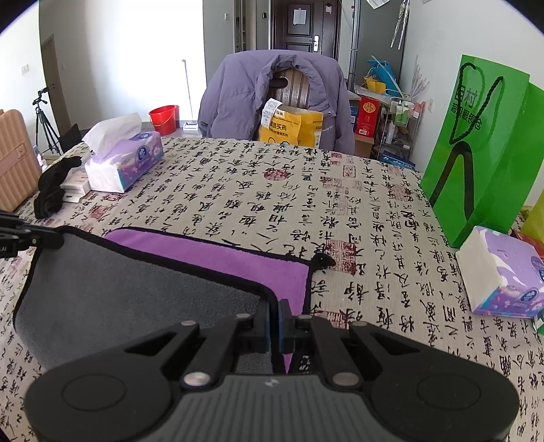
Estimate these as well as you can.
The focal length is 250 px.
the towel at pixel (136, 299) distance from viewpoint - 17.1 centimetres
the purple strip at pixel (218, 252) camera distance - 28.9 centimetres
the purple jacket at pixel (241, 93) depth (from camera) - 79.1 centimetres
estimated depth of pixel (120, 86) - 235.4 centimetres
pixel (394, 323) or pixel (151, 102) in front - pixel (394, 323)
